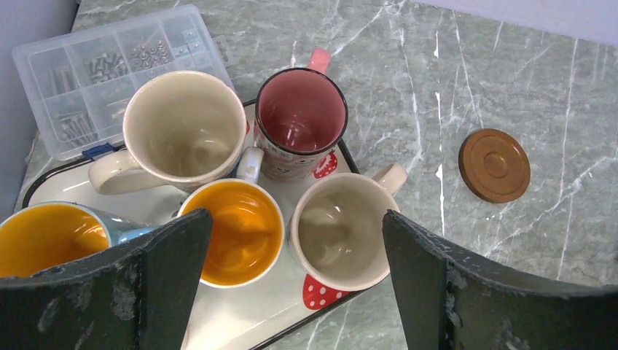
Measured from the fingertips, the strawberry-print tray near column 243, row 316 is two hundred forty-eight millimetres away.
